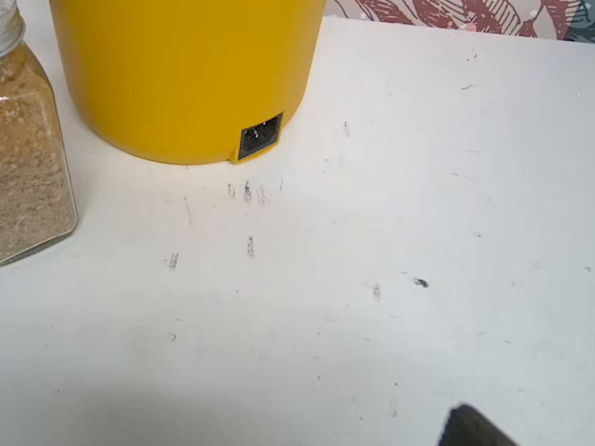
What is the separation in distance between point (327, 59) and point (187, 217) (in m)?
0.19

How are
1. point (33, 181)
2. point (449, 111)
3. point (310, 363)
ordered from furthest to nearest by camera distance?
point (449, 111) > point (310, 363) > point (33, 181)

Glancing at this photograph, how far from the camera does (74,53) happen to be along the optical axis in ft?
0.74

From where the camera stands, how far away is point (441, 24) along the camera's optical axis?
468 millimetres

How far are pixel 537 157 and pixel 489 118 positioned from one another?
40 mm

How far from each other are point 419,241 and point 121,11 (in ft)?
0.61

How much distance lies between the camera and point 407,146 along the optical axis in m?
0.33

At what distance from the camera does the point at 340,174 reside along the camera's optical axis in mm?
298

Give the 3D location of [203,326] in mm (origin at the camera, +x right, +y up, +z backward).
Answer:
(-44, -42, -220)

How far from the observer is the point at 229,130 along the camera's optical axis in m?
0.26

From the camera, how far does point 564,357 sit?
0.812 feet

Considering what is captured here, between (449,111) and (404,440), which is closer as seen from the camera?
(404,440)

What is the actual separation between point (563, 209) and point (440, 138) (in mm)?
74

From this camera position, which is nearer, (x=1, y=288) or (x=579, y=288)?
(x=1, y=288)

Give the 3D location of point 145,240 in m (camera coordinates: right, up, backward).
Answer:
(-0.078, -0.008, -0.241)

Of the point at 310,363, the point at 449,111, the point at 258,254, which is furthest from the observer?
the point at 449,111

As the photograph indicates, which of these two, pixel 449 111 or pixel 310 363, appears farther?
pixel 449 111

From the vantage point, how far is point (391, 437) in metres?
0.21

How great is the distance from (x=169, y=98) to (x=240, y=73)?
38mm

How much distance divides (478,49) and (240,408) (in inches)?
13.40

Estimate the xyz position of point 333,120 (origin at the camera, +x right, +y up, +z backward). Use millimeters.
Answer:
(22, 66, -329)

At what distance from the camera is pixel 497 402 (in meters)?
0.23

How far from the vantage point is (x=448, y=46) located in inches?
16.40
